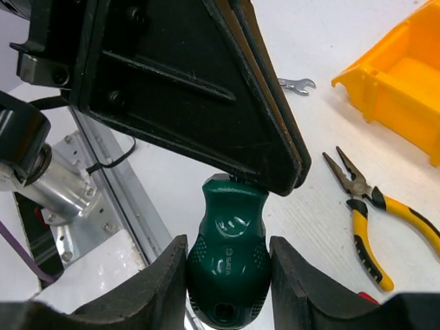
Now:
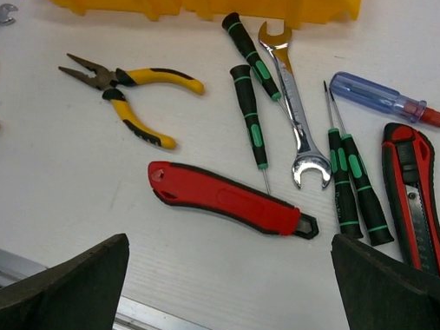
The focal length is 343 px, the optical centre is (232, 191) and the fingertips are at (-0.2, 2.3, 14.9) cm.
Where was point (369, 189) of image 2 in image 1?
out of view
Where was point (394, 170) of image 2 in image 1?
out of view
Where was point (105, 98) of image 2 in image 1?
[348, 204]
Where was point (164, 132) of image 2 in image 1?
[386, 270]
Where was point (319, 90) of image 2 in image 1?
out of view
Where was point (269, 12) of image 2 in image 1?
out of view
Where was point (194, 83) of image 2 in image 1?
out of view
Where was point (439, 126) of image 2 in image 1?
out of view
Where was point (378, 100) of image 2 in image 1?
out of view
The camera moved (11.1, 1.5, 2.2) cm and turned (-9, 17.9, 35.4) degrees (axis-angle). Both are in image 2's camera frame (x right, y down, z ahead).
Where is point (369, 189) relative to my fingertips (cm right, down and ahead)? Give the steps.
In image 1: out of view, so can't triangulate
Depth ≈ 28.0 cm
Right of the camera = (x - centre x) · depth / focal length = (369 - 232) · 28.0 / 343 = 11.2 cm
Down from the camera = (y - centre y) · depth / focal length = (189 - 191) · 28.0 / 343 = -0.2 cm
From the fingertips = (right, down, depth) - fingertips = (11.2, -0.2, 28.0) - (-0.2, 2.3, 14.9) = (11.4, -2.5, 13.1) cm
Would closing now pinch that exact spot? no
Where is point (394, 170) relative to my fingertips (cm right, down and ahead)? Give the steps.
In image 1: out of view, so can't triangulate
Depth ≈ 27.6 cm
Right of the camera ≈ 13.2 cm
Down from the camera ≈ -1.7 cm
From the fingertips = (right, down, depth) - fingertips = (13.2, -1.7, 27.6) - (-0.2, 2.3, 14.9) = (13.4, -4.0, 12.7) cm
Would closing now pinch that exact spot? no
